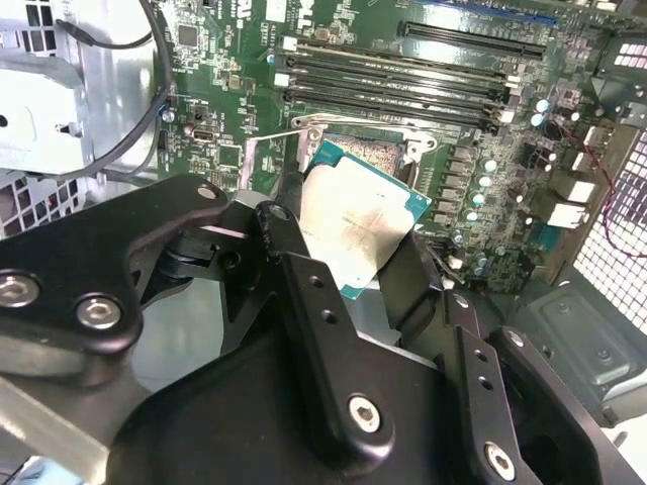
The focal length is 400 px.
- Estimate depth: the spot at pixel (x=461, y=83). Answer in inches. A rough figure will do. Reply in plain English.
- Approximately 10 inches.
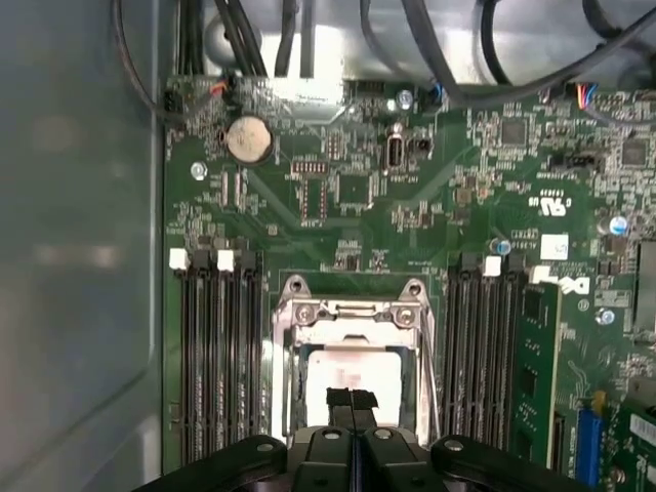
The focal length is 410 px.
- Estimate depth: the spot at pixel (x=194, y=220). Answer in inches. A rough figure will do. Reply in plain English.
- Approximately 8 inches.
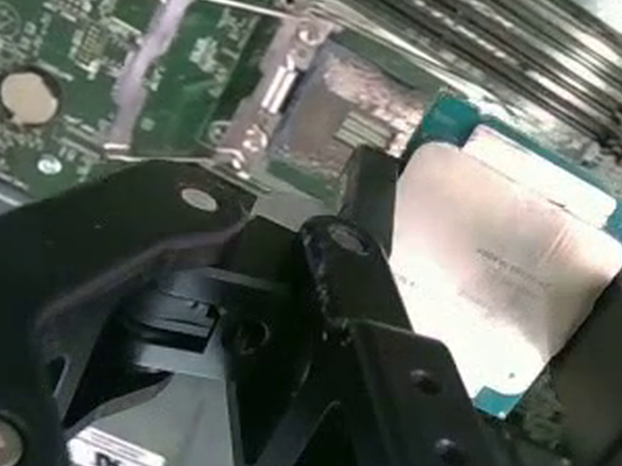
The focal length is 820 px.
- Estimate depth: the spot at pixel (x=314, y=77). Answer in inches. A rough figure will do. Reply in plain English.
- Approximately 12 inches.
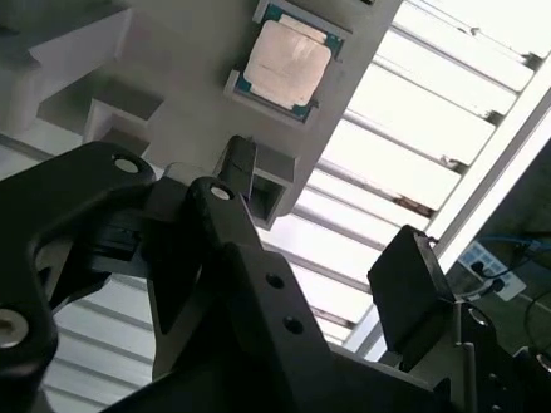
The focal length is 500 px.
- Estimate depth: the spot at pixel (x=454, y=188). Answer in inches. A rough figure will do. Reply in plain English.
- Approximately 14 inches.
